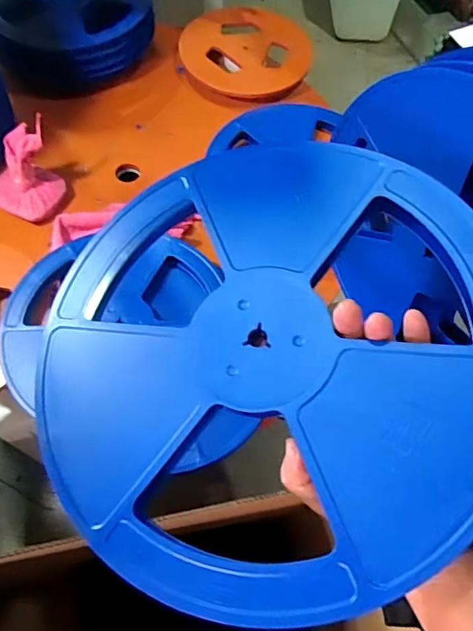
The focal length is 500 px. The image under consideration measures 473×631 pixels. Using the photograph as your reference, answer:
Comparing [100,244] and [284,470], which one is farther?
[100,244]

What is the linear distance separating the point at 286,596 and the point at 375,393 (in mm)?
123

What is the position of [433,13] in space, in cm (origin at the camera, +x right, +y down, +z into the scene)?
(68.4, -105.1, 173.8)

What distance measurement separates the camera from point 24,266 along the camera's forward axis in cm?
78.5

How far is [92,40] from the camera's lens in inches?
35.93

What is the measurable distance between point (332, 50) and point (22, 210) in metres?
1.232

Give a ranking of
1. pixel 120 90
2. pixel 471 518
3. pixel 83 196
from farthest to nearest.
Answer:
pixel 120 90, pixel 83 196, pixel 471 518

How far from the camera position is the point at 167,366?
349 millimetres

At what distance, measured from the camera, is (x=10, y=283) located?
0.765 meters

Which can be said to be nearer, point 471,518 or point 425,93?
point 471,518

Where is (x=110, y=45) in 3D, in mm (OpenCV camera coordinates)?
(-234, -499, 921)

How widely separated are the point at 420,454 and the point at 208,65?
0.910m

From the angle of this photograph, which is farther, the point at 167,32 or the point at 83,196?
the point at 167,32

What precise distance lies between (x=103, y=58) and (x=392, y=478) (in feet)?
3.050

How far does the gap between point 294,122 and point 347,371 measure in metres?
0.703

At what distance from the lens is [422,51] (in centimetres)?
180.2

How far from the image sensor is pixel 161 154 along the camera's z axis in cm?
93.7

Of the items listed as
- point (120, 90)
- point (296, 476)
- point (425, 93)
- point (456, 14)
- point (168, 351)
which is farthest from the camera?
point (456, 14)

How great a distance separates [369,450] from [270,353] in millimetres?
86

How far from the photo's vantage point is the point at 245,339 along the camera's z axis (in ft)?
1.112

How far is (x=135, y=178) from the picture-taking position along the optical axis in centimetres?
90.1

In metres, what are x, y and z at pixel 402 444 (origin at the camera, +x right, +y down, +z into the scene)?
(0.095, 0.074, 0.288)

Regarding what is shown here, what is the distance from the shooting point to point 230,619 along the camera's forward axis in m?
0.273
